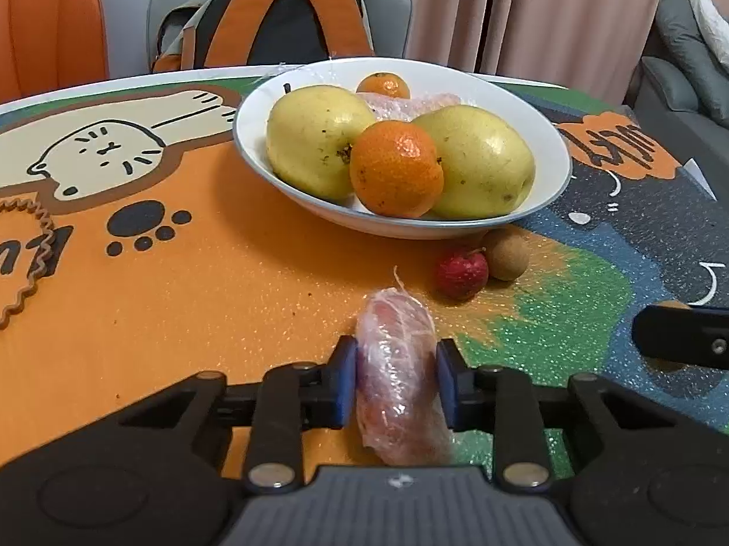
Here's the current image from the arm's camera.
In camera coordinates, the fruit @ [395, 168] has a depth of 17.1 cm.
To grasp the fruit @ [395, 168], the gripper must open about 3.8 cm.
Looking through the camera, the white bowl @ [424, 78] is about 32.0 cm away.
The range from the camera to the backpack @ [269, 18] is 57.3 cm.
